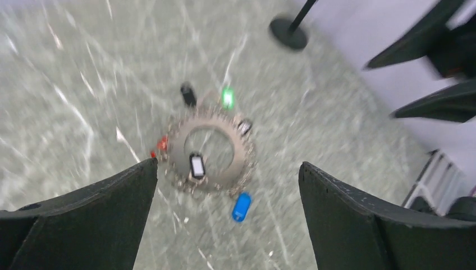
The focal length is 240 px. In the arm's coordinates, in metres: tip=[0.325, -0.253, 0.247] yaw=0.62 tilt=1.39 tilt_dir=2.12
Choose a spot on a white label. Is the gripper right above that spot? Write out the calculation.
White label: pixel (196, 165)
Spot straight below the gripper: (175, 222)
Gap right in the picture ≈ 0.023 m
Gap up in the picture ≈ 0.087 m
Picture right, in the arm's axes = (cos(yaw), sin(yaw)) = (cos(0.62), sin(0.62)) = (0.814, 0.581)
Picture up, in the arm's axes = (-sin(yaw), cos(yaw)) = (-0.581, 0.814)
Move = gap right × picture right + gap up × picture up = 0.023 × (0.814, 0.581) + 0.087 × (-0.581, 0.814) = (-0.032, 0.084) m
New position = tip + move = (0.325, -0.253) + (-0.032, 0.084) = (0.293, -0.169) m
Distance to move = √((-0.032)² + 0.084²) = 0.090 m
Lined up (within 0.02 m)? 0.090 ≥ 0.02, so no
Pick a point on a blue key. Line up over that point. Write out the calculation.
Blue key: pixel (241, 206)
Spot straight below the gripper: (175, 222)
Gap right in the picture ≈ 0.099 m
Gap up in the picture ≈ 0.029 m
Picture right, in the arm's axes = (cos(yaw), sin(yaw)) = (cos(0.62), sin(0.62)) = (0.814, 0.581)
Picture up, in the arm's axes = (-sin(yaw), cos(yaw)) = (-0.581, 0.814)
Move = gap right × picture right + gap up × picture up = 0.099 × (0.814, 0.581) + 0.029 × (-0.581, 0.814) = (0.064, 0.081) m
New position = tip + move = (0.325, -0.253) + (0.064, 0.081) = (0.389, -0.172) m
Distance to move = √(0.064² + 0.081²) = 0.103 m
Lined up already (within 0.02 m)? 0.103 ≥ 0.02, so no
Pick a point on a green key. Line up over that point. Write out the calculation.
Green key: pixel (227, 97)
Spot straight below the gripper: (175, 222)
Gap right in the picture ≈ 0.071 m
Gap up in the picture ≈ 0.233 m
Picture right, in the arm's axes = (cos(yaw), sin(yaw)) = (cos(0.62), sin(0.62)) = (0.814, 0.581)
Picture up, in the arm's axes = (-sin(yaw), cos(yaw)) = (-0.581, 0.814)
Move = gap right × picture right + gap up × picture up = 0.071 × (0.814, 0.581) + 0.233 × (-0.581, 0.814) = (-0.078, 0.231) m
New position = tip + move = (0.325, -0.253) + (-0.078, 0.231) = (0.247, -0.022) m
Distance to move = √((-0.078)² + 0.231²) = 0.244 m
Lined up already (within 0.02 m)? 0.244 ≥ 0.02, so no
